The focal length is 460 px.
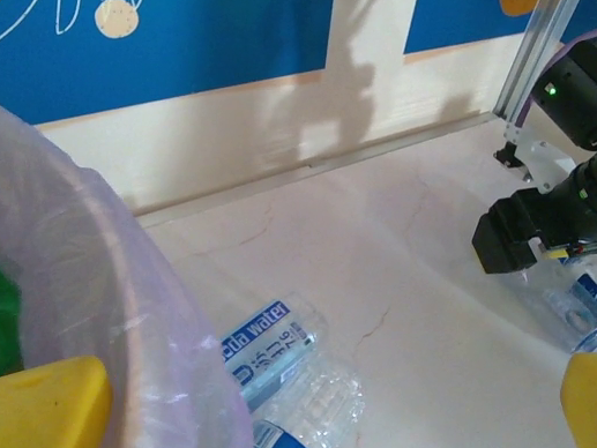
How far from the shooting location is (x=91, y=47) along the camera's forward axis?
1.337 feet

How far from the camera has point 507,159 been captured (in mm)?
436

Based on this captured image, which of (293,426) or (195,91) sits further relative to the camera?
(195,91)

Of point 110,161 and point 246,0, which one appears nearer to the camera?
point 246,0

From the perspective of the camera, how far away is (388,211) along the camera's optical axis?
0.568m

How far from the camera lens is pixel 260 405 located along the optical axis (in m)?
0.363

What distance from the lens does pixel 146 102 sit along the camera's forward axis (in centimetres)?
46.8

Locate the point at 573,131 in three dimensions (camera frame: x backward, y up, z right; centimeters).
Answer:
(-33.4, 7.2, 21.2)

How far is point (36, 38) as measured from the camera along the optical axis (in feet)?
1.256

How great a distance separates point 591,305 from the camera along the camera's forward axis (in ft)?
1.431

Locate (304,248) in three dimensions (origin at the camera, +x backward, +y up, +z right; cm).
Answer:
(-51.7, -2.8, 0.7)

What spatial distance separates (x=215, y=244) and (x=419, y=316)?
23.4 centimetres

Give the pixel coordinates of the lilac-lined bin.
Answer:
[131,305]

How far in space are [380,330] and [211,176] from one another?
0.925ft

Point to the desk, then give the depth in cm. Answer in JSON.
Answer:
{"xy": [420, 269], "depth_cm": 50.6}

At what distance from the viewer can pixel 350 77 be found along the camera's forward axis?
58.0 cm

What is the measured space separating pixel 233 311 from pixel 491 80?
57.8 centimetres

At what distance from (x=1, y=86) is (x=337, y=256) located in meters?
0.354

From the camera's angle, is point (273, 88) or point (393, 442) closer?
point (393, 442)
